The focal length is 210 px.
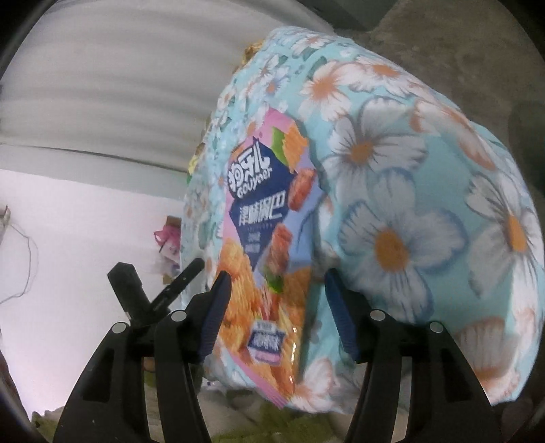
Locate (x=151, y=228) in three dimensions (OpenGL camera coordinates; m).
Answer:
(-1.009, -0.004, -1.442)

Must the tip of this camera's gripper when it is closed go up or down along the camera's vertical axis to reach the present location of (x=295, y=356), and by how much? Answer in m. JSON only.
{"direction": "down", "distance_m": 0.038}

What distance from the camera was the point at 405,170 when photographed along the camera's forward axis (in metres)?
0.083

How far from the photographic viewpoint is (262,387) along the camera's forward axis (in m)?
0.123

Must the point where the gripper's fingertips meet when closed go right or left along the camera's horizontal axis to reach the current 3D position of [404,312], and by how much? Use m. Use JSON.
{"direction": "right", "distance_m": 0.055}

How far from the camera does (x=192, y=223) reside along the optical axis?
1.219ft

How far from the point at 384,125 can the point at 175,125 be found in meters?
1.488

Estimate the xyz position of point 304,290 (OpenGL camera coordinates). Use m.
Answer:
(0.014, -0.034, -0.111)

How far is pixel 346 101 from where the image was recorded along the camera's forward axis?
114 millimetres

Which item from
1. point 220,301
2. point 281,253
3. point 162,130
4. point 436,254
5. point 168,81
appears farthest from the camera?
point 162,130

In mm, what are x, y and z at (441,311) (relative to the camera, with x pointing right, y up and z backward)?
(67, -34, -63)

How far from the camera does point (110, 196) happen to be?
1.238 metres

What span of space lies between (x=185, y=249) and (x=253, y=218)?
30.3cm

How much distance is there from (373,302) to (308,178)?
79mm

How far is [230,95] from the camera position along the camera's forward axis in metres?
0.306

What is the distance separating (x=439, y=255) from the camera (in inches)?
2.71

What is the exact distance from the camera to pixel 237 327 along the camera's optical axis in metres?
0.167

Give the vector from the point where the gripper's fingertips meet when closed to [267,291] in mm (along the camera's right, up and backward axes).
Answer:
(-9, -7, -9)

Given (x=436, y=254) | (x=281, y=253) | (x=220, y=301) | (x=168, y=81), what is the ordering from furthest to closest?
(x=168, y=81), (x=281, y=253), (x=220, y=301), (x=436, y=254)

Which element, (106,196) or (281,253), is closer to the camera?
(281,253)

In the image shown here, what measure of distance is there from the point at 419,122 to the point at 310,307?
117 millimetres

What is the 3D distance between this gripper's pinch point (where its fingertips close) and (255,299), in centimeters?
3.3

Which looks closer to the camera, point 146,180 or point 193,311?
point 193,311

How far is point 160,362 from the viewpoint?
0.050 m

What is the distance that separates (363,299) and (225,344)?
0.154 metres

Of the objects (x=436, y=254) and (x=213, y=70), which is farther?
(x=213, y=70)

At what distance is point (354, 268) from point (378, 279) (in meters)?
0.014
